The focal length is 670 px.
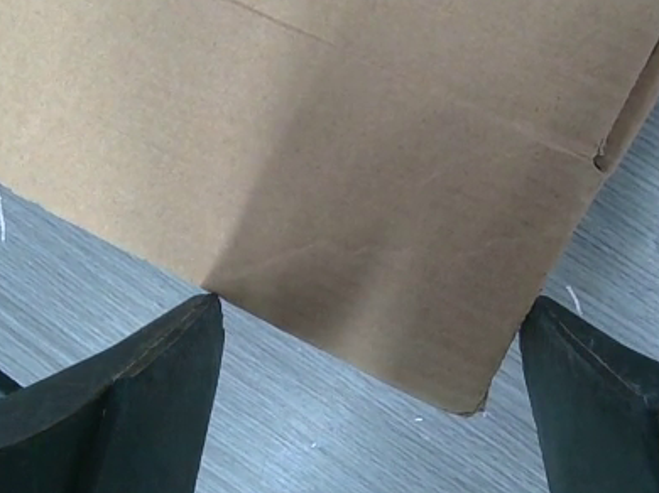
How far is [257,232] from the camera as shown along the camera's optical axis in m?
0.138

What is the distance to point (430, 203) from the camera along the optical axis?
12.6 centimetres

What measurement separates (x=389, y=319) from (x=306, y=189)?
3.1 centimetres

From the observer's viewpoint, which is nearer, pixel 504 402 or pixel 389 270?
pixel 389 270

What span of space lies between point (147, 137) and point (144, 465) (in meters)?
0.066

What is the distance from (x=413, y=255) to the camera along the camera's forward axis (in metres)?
0.130

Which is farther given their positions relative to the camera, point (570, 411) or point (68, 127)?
point (68, 127)

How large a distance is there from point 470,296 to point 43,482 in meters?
0.082

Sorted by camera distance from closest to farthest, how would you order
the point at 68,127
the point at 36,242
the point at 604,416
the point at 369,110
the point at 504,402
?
the point at 604,416, the point at 369,110, the point at 68,127, the point at 504,402, the point at 36,242

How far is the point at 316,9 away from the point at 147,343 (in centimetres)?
6.6

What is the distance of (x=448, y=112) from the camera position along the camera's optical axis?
11.9 centimetres

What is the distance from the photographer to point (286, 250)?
0.451 feet

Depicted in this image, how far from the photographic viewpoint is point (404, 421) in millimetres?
233

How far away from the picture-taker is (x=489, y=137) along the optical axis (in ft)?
0.389

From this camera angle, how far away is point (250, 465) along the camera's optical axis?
10.51 inches

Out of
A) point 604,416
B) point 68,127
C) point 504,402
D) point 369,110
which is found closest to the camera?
point 604,416

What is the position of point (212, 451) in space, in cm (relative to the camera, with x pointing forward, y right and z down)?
(27.2, -4.7, 8.2)

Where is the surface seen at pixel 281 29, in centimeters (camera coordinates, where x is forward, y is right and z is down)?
(12.3, -0.9, -4.1)

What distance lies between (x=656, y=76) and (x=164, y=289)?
191 millimetres

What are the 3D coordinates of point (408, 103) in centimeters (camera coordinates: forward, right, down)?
(12.1, 1.5, -2.6)

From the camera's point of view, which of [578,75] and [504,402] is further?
[504,402]

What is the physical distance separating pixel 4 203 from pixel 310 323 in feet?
0.588

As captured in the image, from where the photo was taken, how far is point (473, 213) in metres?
0.124
